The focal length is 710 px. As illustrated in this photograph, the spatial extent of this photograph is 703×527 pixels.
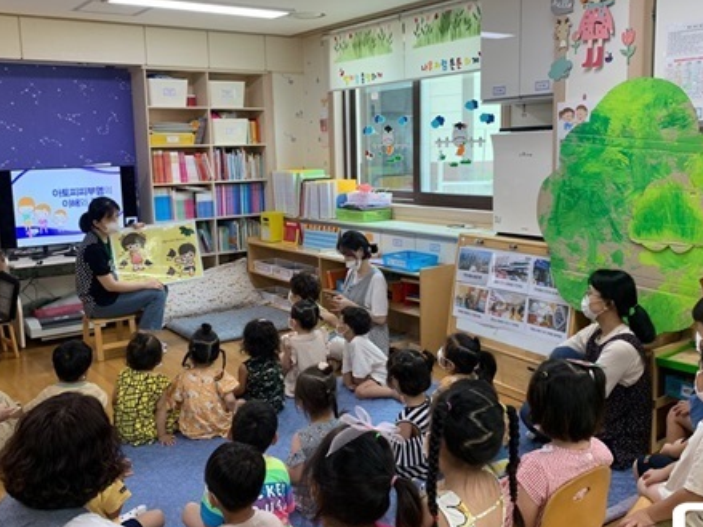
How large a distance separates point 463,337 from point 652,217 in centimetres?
110

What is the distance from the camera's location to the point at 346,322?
3.99 meters

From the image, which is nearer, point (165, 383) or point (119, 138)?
point (165, 383)

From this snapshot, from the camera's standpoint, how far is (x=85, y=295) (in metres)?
4.82

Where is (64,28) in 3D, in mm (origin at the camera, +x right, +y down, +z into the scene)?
(-2176, -1787, 5336)

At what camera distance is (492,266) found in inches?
165

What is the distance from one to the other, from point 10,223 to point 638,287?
172 inches

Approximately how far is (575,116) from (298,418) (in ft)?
7.26

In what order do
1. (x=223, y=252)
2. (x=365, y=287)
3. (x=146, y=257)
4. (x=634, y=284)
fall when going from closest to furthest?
(x=634, y=284) < (x=365, y=287) < (x=146, y=257) < (x=223, y=252)

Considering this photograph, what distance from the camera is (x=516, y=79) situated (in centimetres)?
414

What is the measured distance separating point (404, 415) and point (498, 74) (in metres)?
2.36

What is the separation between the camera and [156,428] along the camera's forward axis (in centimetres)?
353

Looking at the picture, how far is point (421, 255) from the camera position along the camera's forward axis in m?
4.75

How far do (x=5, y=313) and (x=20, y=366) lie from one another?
15.3 inches

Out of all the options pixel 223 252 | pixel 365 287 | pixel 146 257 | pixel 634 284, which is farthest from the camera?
pixel 223 252

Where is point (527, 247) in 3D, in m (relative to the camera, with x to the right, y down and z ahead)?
(1.00, -0.09, 4.00)

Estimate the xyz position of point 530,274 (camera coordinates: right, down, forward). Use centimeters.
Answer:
(101, 6, 396)

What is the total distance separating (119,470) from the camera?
4.79ft

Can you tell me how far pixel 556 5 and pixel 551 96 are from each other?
0.49 m

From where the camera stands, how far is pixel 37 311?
543 cm

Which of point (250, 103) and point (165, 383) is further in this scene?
point (250, 103)

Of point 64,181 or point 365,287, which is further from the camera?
point 64,181

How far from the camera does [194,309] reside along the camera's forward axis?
20.0 ft
